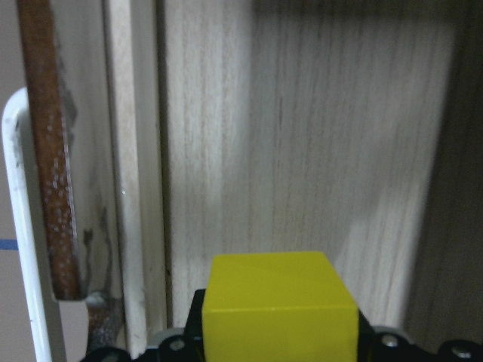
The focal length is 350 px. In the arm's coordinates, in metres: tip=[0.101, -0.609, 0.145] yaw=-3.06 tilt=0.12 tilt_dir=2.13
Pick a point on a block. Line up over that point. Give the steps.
Block: pixel (277, 307)
Going straight down, the gripper lands at: (264, 280)
Offset right in the picture ≈ -0.004 m
Offset up in the picture ≈ 0.029 m, ignoring height (the point only appears below the landing spot because of the viewpoint)
Picture right, in the arm's axes = (cos(yaw), sin(yaw)) = (cos(-3.06), sin(-3.06)) = (-0.997, -0.082)
Picture up, in the arm's axes = (-sin(yaw), cos(yaw)) = (0.082, -0.997)
Move = offset right * picture right + offset up * picture up = -0.004 * (-0.997, -0.082) + 0.029 * (0.082, -0.997) = (0.006, -0.029) m
Goal = tip + move = (0.101, -0.609) + (0.006, -0.029) = (0.107, -0.638) m
Length of the move = sqrt(0.006^2 + (-0.029)^2) = 0.030 m
Lined up before moving (within 0.02 m)? 0.030 >= 0.02, so no
